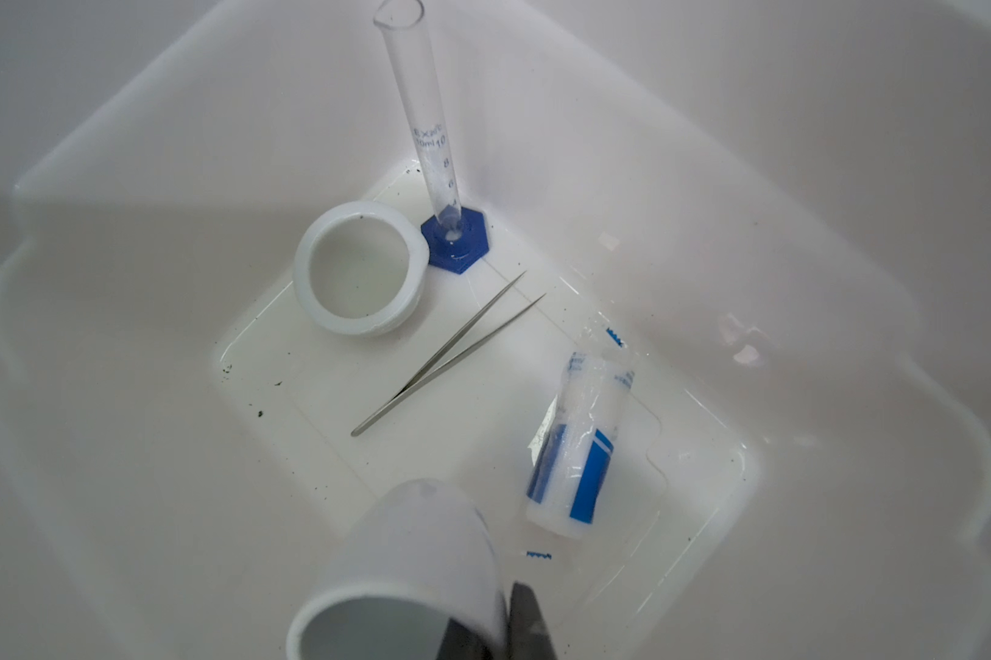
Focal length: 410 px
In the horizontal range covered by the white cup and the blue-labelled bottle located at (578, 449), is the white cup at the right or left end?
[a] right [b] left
[b]
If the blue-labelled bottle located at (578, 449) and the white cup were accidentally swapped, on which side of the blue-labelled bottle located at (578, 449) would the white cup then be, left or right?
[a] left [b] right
[b]
